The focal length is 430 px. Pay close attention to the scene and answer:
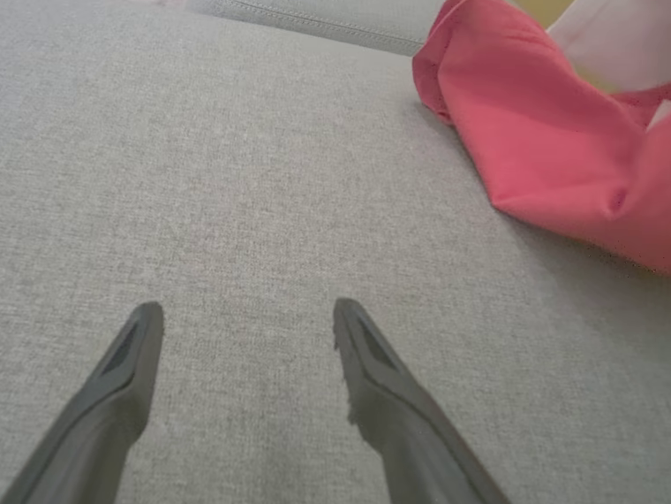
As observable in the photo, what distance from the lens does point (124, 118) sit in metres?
0.203

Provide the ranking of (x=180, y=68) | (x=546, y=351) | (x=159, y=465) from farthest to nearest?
1. (x=180, y=68)
2. (x=546, y=351)
3. (x=159, y=465)

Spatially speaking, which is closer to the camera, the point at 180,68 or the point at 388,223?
the point at 388,223

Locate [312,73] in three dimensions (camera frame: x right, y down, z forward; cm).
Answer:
(-1.6, -11.9, 29.7)

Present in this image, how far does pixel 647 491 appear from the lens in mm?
163

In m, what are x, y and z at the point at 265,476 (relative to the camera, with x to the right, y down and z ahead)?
(-0.020, 0.066, 0.122)

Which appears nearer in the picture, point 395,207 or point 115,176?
point 115,176

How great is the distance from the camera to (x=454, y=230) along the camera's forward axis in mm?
218

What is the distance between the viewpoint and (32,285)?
0.131 m

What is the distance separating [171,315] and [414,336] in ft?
0.297

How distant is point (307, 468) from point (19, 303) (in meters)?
0.108

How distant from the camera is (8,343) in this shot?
0.384 ft

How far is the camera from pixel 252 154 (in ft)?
0.696

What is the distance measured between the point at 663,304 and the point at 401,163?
0.140m

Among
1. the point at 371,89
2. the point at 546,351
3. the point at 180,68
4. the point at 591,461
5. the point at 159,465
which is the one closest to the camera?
the point at 159,465

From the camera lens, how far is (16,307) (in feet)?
0.409

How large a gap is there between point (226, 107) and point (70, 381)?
17.0 cm

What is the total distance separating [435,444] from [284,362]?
0.082 metres

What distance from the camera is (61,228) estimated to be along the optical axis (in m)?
0.149

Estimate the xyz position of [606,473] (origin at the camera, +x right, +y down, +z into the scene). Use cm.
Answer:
(9.3, 7.7, 16.2)

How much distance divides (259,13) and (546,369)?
503 mm

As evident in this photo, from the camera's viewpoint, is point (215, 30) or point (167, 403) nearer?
point (167, 403)

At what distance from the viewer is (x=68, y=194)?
0.526ft
